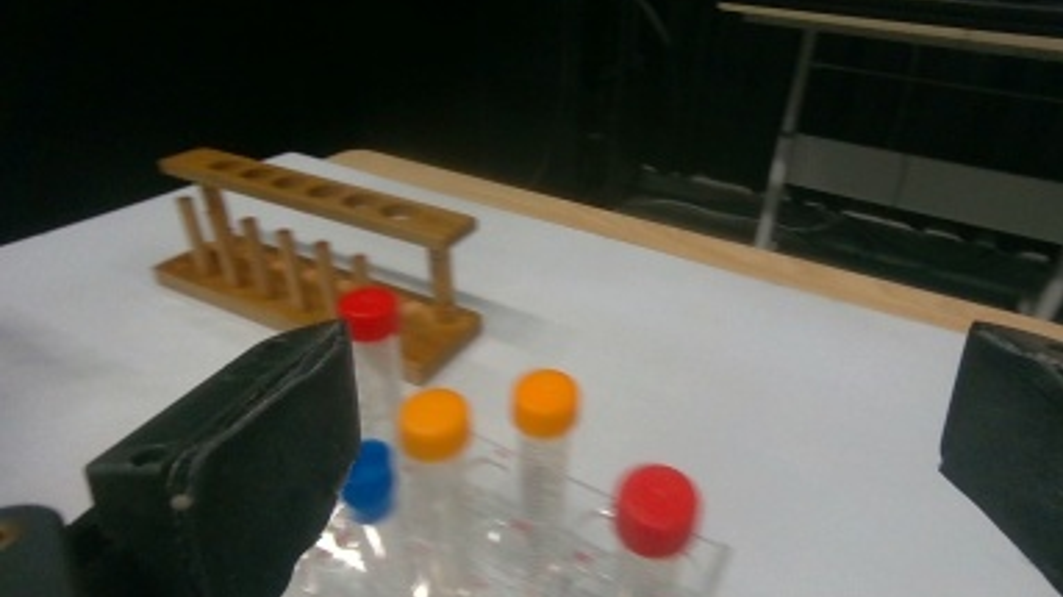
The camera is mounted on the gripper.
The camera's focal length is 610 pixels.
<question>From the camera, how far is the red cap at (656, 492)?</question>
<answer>14.6 cm</answer>
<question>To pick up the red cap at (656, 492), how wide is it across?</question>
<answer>1.9 cm</answer>
